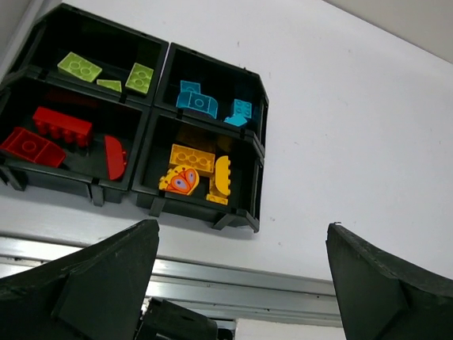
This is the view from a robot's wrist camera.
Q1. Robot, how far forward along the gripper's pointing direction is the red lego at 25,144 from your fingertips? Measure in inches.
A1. Approx. 7.3 in.

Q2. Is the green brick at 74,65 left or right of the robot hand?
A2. Left.

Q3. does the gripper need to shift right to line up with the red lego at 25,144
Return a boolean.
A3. False

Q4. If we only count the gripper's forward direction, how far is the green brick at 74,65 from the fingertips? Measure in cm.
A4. Approx. 33.4 cm.

